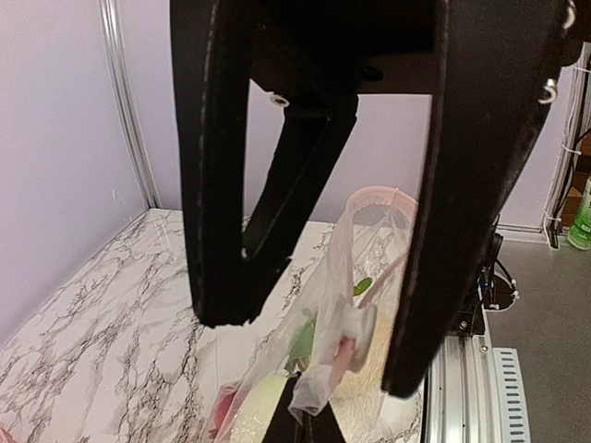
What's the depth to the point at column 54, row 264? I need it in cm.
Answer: 53.5 cm.
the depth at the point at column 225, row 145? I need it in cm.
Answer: 5.3 cm.
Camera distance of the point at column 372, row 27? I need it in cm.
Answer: 6.9 cm.
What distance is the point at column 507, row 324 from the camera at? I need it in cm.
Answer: 38.1 cm.
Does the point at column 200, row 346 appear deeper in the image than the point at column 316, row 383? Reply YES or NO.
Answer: YES.
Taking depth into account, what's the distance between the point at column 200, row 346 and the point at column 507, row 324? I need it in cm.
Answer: 45.2 cm.
